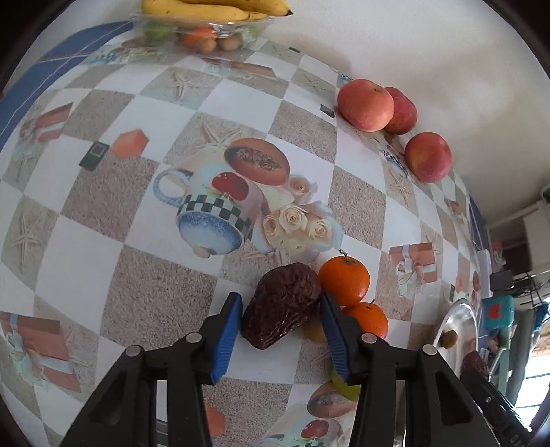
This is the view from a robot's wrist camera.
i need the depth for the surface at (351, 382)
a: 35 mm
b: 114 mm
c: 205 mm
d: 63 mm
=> d: 63 mm
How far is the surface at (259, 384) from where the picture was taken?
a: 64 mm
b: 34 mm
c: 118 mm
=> c: 118 mm
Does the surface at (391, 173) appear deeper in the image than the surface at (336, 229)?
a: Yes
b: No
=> a: Yes
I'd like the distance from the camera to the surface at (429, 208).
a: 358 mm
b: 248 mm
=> b: 248 mm
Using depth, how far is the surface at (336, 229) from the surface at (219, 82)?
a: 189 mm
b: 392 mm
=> a: 189 mm
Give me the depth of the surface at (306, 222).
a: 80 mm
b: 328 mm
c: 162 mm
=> c: 162 mm
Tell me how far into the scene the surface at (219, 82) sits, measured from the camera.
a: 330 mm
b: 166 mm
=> b: 166 mm
